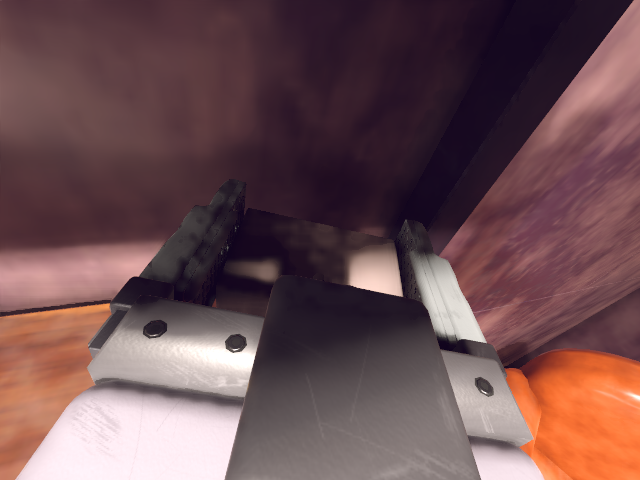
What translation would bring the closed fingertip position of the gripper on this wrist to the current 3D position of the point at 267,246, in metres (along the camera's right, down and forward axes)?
(-0.025, 0.012, -0.028)

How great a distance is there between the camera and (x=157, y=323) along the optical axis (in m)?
0.07

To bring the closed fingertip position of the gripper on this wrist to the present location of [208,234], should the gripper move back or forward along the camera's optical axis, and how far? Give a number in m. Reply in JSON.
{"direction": "back", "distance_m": 0.050}

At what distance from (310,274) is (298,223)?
32mm

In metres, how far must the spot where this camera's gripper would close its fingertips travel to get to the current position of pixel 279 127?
0.09

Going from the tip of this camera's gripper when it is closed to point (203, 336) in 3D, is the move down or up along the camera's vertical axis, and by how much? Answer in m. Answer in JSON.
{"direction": "down", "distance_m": 0.031}

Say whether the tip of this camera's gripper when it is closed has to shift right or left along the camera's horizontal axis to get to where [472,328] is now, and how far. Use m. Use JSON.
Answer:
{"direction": "right", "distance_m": 0.051}

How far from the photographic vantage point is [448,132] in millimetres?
229

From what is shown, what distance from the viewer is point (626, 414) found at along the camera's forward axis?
670 millimetres

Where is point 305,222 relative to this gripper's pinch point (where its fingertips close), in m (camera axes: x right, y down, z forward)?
(-0.009, 0.001, -0.011)

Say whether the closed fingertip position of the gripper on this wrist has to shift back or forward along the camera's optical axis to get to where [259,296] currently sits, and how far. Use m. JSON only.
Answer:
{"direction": "back", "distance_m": 0.045}

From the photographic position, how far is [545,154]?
0.31m

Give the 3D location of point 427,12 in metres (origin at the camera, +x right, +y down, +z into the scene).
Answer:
(0.065, -0.138, 0.176)

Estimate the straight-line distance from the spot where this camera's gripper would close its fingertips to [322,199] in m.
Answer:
0.11

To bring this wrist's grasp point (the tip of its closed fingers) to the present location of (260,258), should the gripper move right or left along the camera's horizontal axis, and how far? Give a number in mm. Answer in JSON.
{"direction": "left", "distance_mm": 27}

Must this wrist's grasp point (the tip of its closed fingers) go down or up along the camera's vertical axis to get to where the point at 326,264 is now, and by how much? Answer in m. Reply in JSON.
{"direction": "down", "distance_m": 0.021}

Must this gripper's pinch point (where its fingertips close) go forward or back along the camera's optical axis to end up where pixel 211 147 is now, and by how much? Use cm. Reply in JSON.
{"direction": "forward", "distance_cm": 3.9}

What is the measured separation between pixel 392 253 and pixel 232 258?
0.08 meters

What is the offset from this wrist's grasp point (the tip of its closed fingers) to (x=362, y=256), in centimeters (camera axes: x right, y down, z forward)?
(1.9, 1.7, -1.9)

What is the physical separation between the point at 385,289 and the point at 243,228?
70mm
